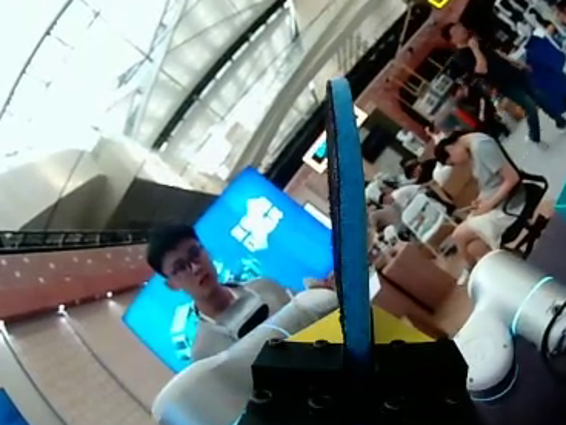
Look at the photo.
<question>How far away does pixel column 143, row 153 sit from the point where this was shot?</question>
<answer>5393 millimetres</answer>
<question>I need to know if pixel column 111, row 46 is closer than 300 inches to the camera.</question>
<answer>yes</answer>
